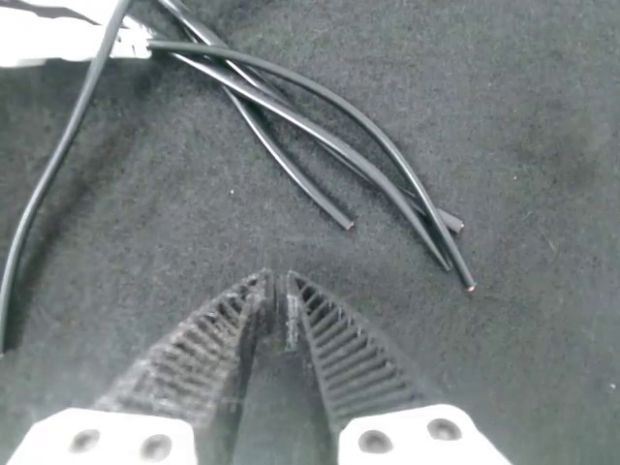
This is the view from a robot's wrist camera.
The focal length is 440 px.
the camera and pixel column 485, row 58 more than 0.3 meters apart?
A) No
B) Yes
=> A)
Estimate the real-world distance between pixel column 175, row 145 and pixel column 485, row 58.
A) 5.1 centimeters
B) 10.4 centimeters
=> B)
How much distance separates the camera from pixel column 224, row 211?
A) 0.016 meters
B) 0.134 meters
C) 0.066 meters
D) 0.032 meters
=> B)
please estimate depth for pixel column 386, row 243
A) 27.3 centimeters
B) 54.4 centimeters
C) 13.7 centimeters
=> C)
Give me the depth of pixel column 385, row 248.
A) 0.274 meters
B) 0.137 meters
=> B)
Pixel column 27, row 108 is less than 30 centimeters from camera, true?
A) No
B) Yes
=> B)
